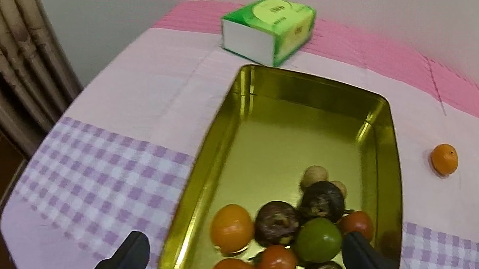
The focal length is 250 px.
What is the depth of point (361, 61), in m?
0.36
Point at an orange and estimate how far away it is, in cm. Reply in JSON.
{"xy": [230, 227], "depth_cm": 18.7}
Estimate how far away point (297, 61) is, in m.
0.35
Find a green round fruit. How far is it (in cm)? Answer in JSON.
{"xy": [319, 239], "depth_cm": 17.6}
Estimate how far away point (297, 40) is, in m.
0.35
